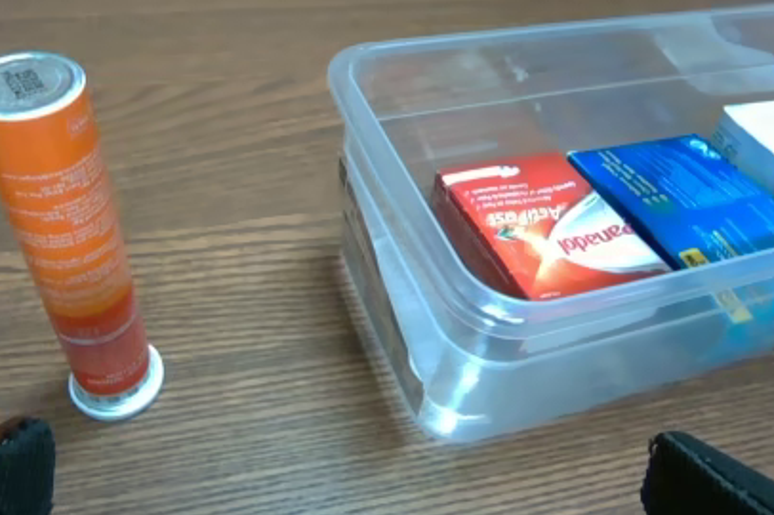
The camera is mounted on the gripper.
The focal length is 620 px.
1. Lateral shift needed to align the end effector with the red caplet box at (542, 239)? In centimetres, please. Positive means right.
+8.3
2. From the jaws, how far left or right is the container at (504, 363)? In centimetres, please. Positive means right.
+4.7
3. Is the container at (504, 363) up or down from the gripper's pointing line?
down
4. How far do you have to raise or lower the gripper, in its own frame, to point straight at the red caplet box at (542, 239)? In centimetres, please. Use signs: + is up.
-4.5
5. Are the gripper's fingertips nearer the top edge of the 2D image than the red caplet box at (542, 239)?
no
